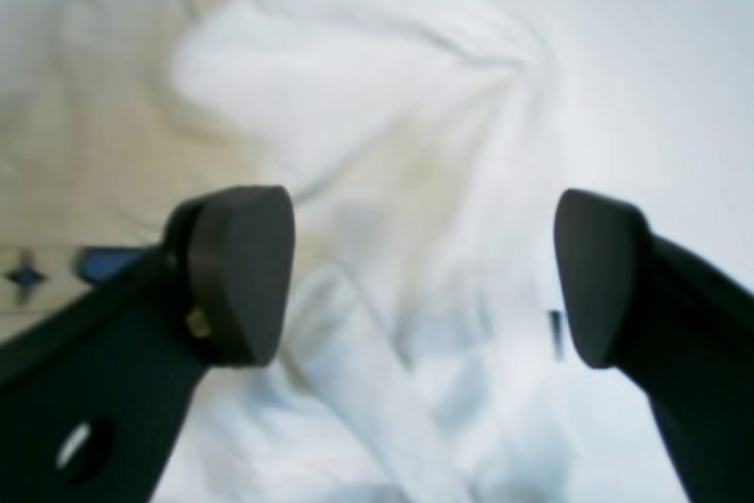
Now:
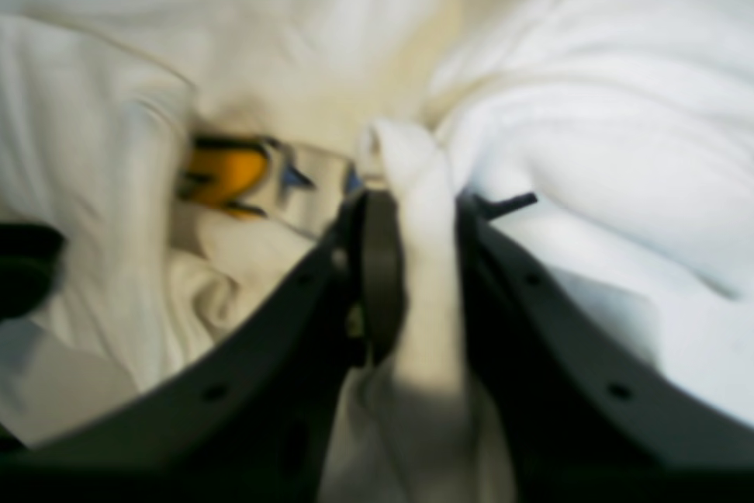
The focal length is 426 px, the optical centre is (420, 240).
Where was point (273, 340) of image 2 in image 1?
on the gripper
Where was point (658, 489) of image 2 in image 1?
on the gripper
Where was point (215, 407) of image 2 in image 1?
on the gripper
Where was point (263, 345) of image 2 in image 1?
on the gripper
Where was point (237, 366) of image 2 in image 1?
on the gripper
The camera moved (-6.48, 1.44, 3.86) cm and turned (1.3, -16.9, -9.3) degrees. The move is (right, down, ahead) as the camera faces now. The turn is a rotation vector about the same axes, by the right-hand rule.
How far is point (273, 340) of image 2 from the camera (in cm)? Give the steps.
Same point in image 1: it moves with the camera, so can't triangulate
Depth by eye ≈ 7.0 cm
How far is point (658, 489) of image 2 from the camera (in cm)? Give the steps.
Same point in image 1: it moves with the camera, so can't triangulate
Depth by eye ≈ 4.0 cm
